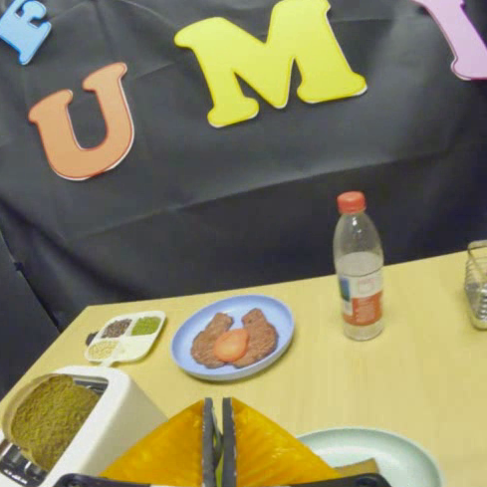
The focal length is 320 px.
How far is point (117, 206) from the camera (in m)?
0.785
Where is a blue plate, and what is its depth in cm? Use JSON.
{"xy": [236, 306], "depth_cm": 59.6}
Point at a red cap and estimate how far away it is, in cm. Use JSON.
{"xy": [351, 201], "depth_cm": 35.8}
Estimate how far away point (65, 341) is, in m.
0.694
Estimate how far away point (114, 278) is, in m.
0.870
